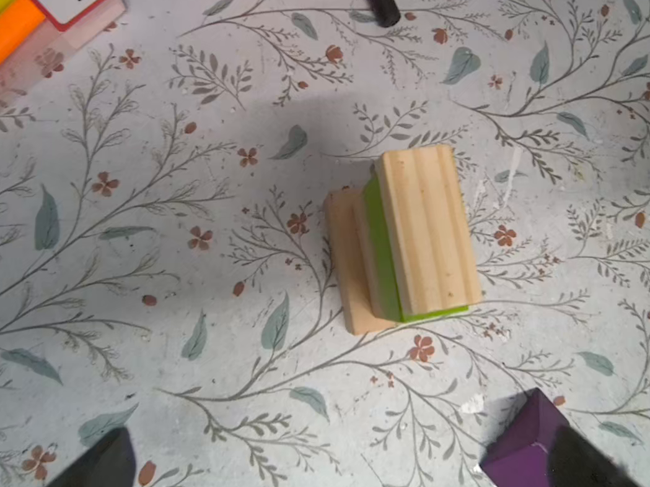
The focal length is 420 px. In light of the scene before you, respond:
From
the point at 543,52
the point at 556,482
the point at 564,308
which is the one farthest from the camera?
the point at 543,52

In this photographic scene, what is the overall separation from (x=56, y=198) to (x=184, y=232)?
75mm

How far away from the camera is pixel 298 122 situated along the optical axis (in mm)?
266

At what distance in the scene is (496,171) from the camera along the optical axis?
0.277 m

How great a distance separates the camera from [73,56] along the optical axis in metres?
0.256

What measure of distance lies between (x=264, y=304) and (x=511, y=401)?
0.161m

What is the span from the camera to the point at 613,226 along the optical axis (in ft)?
0.922

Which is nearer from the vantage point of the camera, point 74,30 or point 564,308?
point 74,30

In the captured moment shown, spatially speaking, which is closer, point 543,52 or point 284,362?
point 284,362

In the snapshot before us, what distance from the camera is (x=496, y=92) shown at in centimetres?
28.4

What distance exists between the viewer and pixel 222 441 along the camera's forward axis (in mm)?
241

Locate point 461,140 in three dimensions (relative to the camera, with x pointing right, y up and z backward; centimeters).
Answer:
(9.3, 6.6, -27.7)

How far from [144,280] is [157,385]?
2.16 inches

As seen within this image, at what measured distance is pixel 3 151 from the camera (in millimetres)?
246

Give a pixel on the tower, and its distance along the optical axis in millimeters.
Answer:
(421, 234), 159 millimeters

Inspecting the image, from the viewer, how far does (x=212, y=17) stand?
0.881 ft

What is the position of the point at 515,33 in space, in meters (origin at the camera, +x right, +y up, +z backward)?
(0.139, 0.143, -0.290)

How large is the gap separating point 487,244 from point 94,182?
0.244 m
